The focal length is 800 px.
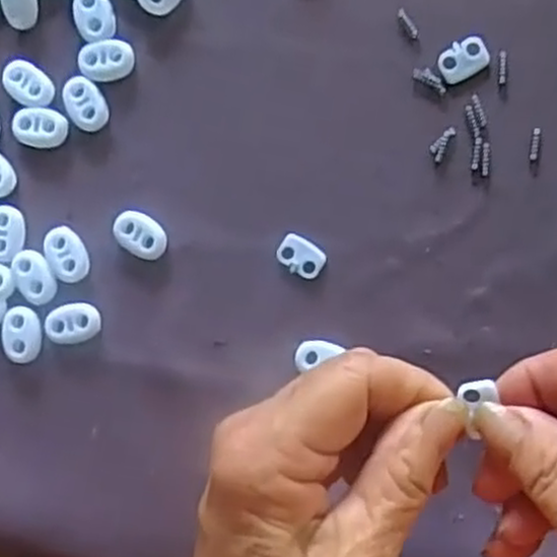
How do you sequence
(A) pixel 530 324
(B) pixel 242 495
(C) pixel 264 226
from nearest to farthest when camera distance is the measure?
(B) pixel 242 495
(A) pixel 530 324
(C) pixel 264 226

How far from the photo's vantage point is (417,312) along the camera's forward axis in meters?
0.304

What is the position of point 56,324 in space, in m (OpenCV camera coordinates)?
(-0.088, 0.019, 0.327)

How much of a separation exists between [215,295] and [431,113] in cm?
11.0

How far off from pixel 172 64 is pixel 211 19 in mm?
23

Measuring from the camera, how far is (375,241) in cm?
31.0

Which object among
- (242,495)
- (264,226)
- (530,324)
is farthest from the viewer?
(264,226)

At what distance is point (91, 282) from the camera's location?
1.088 feet

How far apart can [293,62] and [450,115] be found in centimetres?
6.7

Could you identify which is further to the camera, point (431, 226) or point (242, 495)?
point (431, 226)

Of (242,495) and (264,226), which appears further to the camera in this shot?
(264,226)

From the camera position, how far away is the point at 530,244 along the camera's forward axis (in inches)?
11.64

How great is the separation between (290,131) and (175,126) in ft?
0.155

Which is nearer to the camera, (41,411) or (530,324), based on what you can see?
(530,324)

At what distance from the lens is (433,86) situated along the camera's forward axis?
0.310 metres

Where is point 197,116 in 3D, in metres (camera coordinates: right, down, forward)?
(-0.032, -0.065, 0.334)

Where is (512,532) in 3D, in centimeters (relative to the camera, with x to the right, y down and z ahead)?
(7.0, 7.6, 23.0)

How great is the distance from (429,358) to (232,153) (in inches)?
4.47

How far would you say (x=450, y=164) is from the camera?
0.306 m

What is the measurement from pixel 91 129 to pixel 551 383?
8.21 inches

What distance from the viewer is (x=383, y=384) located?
22.5 cm

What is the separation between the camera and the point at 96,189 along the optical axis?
1.104ft

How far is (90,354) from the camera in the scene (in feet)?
1.081
